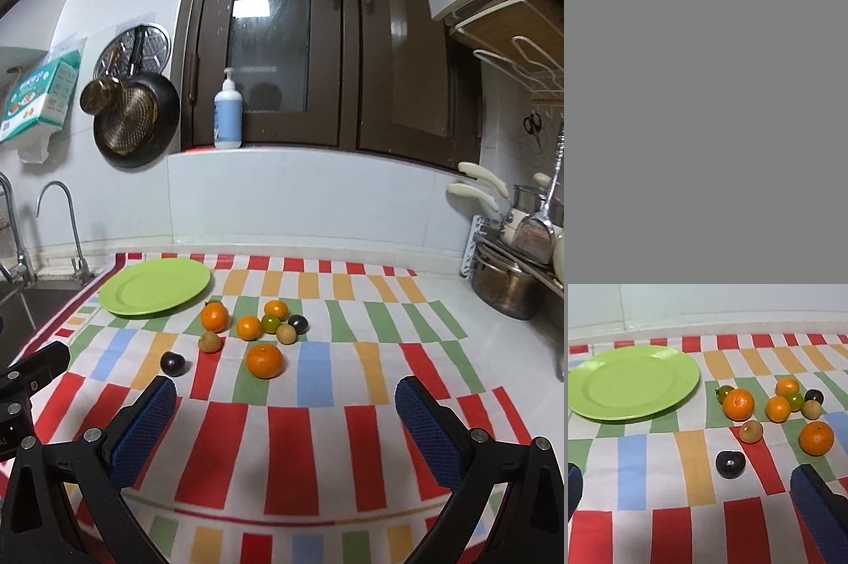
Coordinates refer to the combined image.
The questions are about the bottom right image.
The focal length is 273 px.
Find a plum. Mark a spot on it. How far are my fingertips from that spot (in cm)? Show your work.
Where the fingertips would meet: pixel (685, 462), depth ≈ 13.1 cm
Plum: pixel (730, 464), depth ≈ 26.3 cm
Forward = object depth - fingertip depth = 26.3 - 13.1 = 13.2 cm
Right of the fingertips ≈ 4.5 cm
Down from the fingertips ≈ 3.9 cm
Straight-line distance = √(forward² + right² + down²) = √(13.2² + 4.5² + 3.9²) = 14.5 cm
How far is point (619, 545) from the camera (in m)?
0.208
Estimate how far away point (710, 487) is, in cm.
26.2
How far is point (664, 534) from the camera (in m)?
0.217
